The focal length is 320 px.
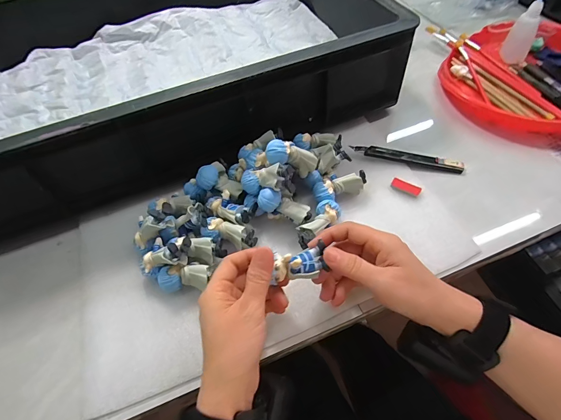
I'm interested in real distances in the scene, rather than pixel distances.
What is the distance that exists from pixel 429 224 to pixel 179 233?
0.281m

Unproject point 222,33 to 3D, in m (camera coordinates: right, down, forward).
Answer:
(-0.097, -0.296, 0.544)

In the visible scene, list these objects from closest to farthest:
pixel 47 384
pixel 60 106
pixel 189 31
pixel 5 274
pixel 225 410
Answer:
pixel 225 410
pixel 47 384
pixel 5 274
pixel 60 106
pixel 189 31

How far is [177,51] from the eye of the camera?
0.546 m

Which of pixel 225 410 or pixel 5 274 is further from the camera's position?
pixel 5 274

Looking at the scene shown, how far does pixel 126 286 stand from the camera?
1.148ft

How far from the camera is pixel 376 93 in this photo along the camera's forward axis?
1.473 ft

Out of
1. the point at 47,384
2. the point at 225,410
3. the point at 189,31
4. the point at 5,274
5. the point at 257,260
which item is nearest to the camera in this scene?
the point at 225,410

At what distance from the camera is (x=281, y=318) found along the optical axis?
317 mm

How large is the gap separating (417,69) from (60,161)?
0.530m

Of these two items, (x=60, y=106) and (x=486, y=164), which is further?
(x=60, y=106)

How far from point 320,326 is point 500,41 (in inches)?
21.44

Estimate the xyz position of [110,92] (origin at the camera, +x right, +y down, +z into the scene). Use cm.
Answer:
(-25.5, -17.7, 48.7)

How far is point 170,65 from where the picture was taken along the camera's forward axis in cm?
51.8

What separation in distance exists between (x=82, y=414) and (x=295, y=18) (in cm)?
62.6

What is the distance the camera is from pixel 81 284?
35.3 cm

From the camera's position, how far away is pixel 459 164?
0.404m

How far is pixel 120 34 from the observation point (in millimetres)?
558

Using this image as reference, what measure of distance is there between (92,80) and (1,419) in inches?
18.08

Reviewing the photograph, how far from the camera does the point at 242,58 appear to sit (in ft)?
1.681

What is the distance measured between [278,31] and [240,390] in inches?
21.79

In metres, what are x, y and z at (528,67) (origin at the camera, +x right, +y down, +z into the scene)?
(0.372, -0.214, 0.487)
